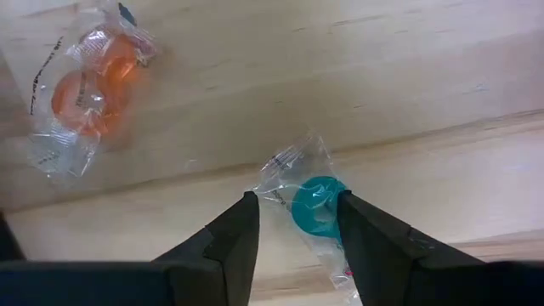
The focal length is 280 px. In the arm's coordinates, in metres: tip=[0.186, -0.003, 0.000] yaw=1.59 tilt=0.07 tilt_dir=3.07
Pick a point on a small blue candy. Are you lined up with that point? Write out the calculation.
Small blue candy: at (316, 208)
Going straight down, the gripper lands at: (299, 202)
Gap right in the picture ≈ 0.007 m
Gap up in the picture ≈ -0.002 m
Picture right, in the arm's axes = (cos(yaw), sin(yaw)) = (cos(1.59), sin(1.59)) = (-0.019, 1.000)
Picture up, in the arm's axes = (-sin(yaw), cos(yaw)) = (-1.000, -0.019)
Move = gap right × picture right + gap up × picture up = 0.007 × (-0.019, 1.000) + (-0.002) × (-1.000, -0.019) = (0.002, 0.007) m
New position = tip + move = (0.186, -0.003) + (0.002, 0.007) = (0.188, 0.004) m
Length of the move = √(0.002² + 0.007²) = 0.007 m
Lined up (within 0.02 m)? 0.007 < 0.02, so yes
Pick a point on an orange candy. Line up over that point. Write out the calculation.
Orange candy: at (85, 93)
Going straight down, the gripper lands at: (299, 202)
Gap right in the picture ≈ -0.087 m
Gap up in the picture ≈ 0.043 m
Picture right, in the arm's axes = (cos(yaw), sin(yaw)) = (cos(1.59), sin(1.59)) = (-0.019, 1.000)
Picture up, in the arm's axes = (-sin(yaw), cos(yaw)) = (-1.000, -0.019)
Move = gap right × picture right + gap up × picture up = -0.087 × (-0.019, 1.000) + 0.043 × (-1.000, -0.019) = (-0.041, -0.088) m
New position = tip + move = (0.186, -0.003) + (-0.041, -0.088) = (0.145, -0.091) m
Length of the move = √((-0.041)² + (-0.088)²) = 0.097 m
Already lined up (within 0.02 m)? 0.097 ≥ 0.02, so no
